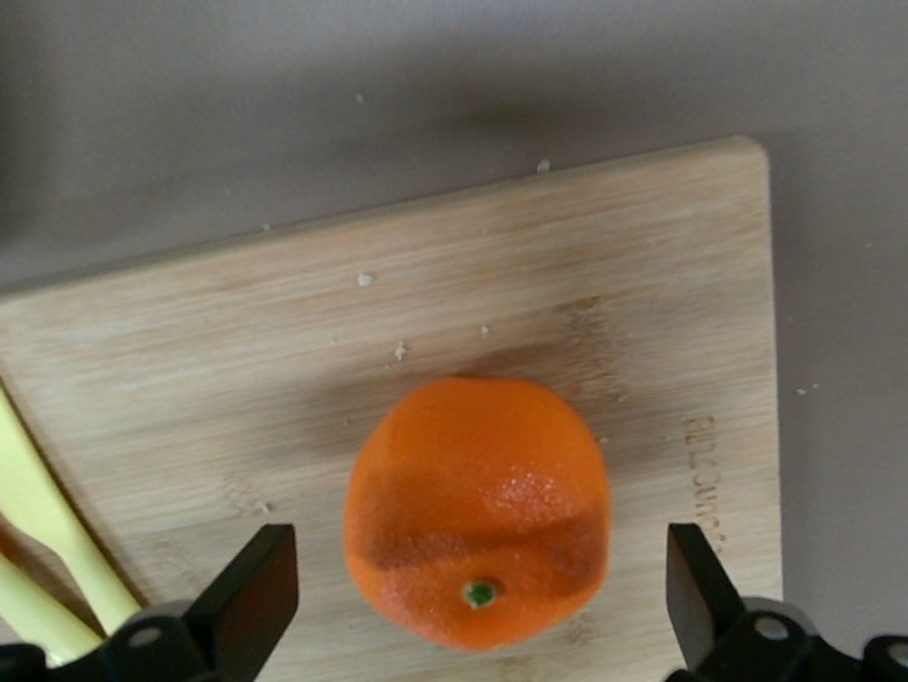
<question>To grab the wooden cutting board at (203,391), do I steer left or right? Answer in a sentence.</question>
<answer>In the photo, the wooden cutting board is found to the left of the gripper.</answer>
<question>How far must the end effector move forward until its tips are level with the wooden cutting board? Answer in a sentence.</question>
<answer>Measured along the approach axis, the fingertips are short of the wooden cutting board by 2.8 cm.</answer>
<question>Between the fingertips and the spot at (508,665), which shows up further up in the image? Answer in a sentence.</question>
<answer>The fingertips are further up in the image.</answer>
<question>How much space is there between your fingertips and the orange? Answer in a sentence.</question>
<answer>The distance separating the orange from the fingertips is 2.0 cm.</answer>
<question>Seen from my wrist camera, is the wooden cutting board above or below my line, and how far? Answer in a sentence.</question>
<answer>According to the wrist camera, the wooden cutting board sits relative to the claw's center line at 3.2 cm up.</answer>
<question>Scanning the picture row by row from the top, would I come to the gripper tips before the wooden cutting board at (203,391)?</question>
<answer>No.</answer>
